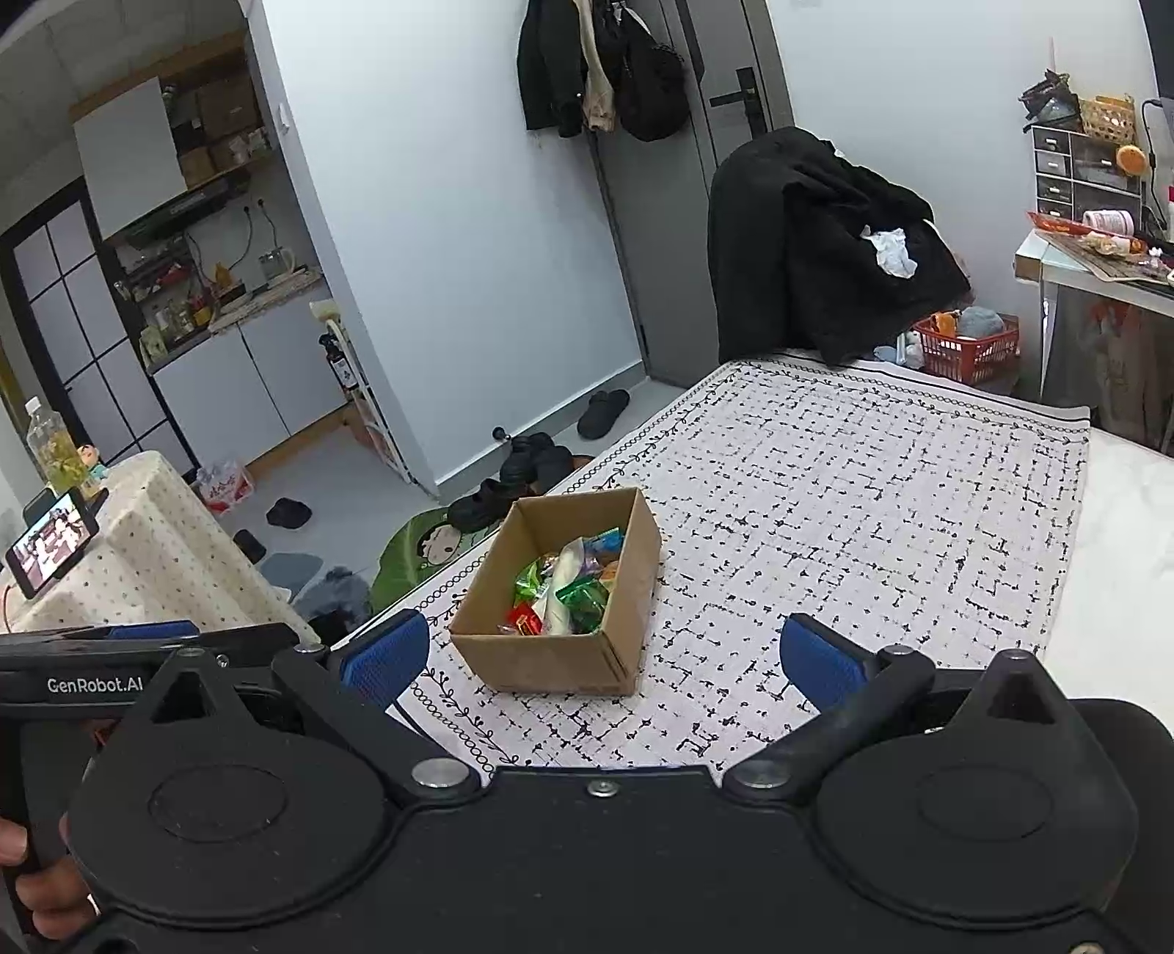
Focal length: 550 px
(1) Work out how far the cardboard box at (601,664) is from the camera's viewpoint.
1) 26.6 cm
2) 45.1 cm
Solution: 2
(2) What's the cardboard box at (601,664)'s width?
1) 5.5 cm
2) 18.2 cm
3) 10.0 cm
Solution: 2
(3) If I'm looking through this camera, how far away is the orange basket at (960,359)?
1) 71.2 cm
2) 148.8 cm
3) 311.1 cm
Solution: 1
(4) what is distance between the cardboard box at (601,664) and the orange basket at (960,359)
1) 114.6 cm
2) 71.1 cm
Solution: 2
